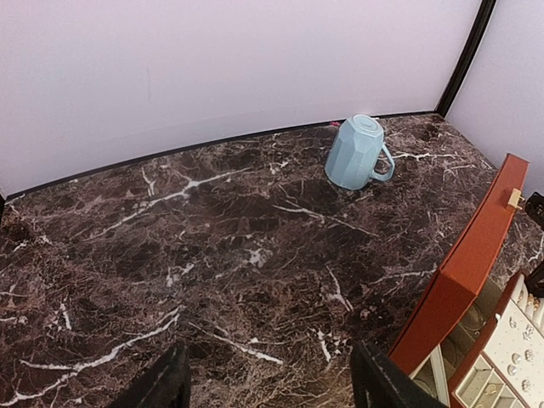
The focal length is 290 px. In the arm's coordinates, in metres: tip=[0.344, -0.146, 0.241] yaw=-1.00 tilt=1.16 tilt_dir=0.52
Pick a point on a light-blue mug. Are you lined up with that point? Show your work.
Light-blue mug: at (358, 144)
Going straight down, the gripper lands at: (243, 400)
Offset right in the picture ≈ 0.154 m
Offset up in the picture ≈ 0.329 m
Picture right, in the arm's axes = (cos(yaw), sin(yaw)) = (cos(-1.00), sin(-1.00)) = (0.540, -0.841)
Picture up, in the arm's axes = (-sin(yaw), cos(yaw)) = (0.841, 0.540)
Move = offset right × picture right + offset up × picture up = 0.154 × (0.540, -0.841) + 0.329 × (0.841, 0.540) = (0.360, 0.048) m
Goal = tip + move = (0.344, -0.146) + (0.360, 0.048) = (0.704, -0.098) m
Distance to move = √(0.360² + 0.048²) = 0.363 m
Lined up (within 0.02 m)? 0.363 ≥ 0.02, so no
